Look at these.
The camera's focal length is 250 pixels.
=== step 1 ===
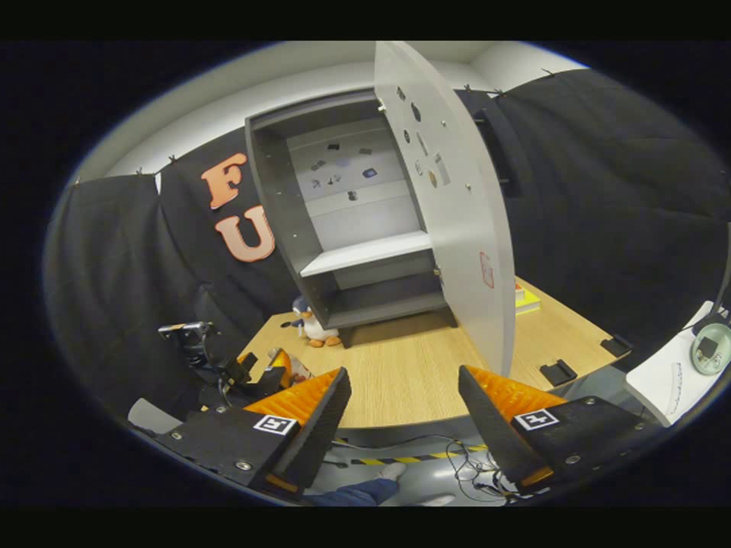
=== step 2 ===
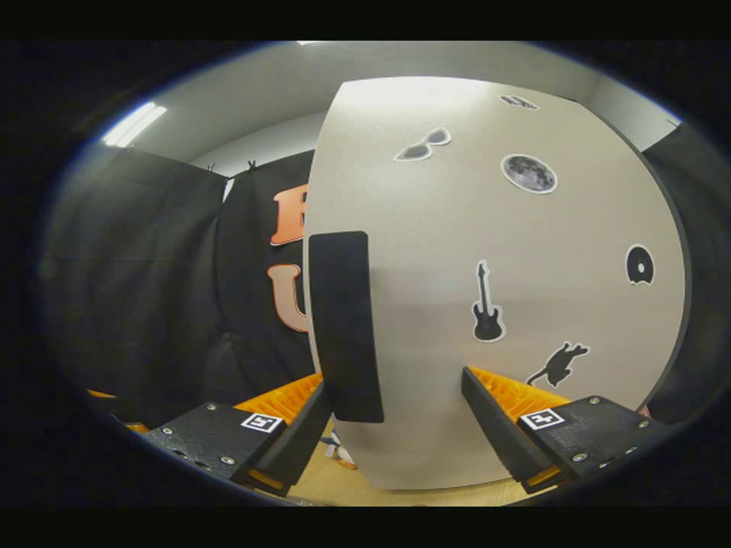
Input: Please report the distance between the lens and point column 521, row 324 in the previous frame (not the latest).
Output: 0.621 m.
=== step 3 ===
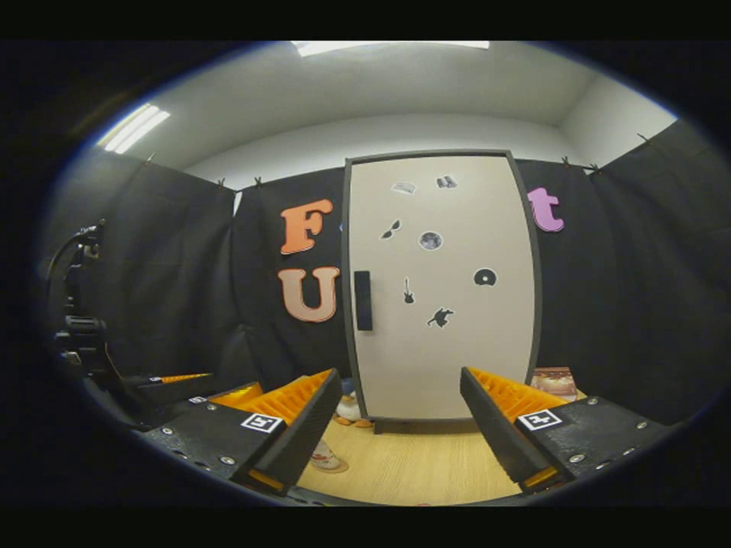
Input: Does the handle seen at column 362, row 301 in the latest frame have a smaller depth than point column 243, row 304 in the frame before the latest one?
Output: Yes.
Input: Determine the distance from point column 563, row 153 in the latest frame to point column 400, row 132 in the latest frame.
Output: 1.490 m.
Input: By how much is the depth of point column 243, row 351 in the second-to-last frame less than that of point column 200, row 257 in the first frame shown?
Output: 0.147 m.
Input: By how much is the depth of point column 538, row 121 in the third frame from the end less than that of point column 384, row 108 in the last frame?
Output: 1.060 m.
